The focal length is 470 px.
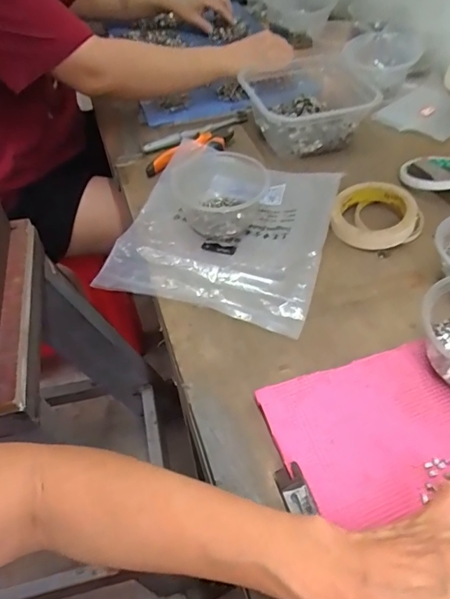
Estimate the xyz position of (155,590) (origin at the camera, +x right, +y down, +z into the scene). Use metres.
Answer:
(-0.134, 0.563, 0.908)

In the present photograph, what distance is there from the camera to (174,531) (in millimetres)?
293

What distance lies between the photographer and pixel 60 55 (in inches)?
25.64

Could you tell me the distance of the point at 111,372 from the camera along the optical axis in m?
0.976

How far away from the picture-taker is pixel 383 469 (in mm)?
374

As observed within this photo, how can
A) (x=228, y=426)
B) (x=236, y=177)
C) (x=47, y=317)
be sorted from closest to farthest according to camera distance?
(x=228, y=426), (x=236, y=177), (x=47, y=317)

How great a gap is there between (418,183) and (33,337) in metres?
0.516

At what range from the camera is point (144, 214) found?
1.902ft

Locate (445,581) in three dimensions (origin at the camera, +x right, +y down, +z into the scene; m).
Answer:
(0.120, 0.154, 0.255)

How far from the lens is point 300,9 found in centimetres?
90.4

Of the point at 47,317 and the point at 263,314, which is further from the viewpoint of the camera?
the point at 47,317

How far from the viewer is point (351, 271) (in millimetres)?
520

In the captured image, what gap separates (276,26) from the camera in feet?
2.969

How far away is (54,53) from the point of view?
641mm

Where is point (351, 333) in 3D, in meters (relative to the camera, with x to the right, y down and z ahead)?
(0.129, 0.034, 0.474)

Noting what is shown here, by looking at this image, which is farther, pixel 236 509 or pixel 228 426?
pixel 228 426

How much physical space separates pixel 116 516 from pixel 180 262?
0.991ft

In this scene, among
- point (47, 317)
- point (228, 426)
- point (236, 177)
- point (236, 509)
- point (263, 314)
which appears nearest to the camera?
point (236, 509)

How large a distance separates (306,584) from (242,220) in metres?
0.403

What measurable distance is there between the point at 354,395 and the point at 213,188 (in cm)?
33.6

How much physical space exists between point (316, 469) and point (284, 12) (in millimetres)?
879

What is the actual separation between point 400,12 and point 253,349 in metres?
0.871

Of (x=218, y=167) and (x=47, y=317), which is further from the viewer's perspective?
(x=47, y=317)
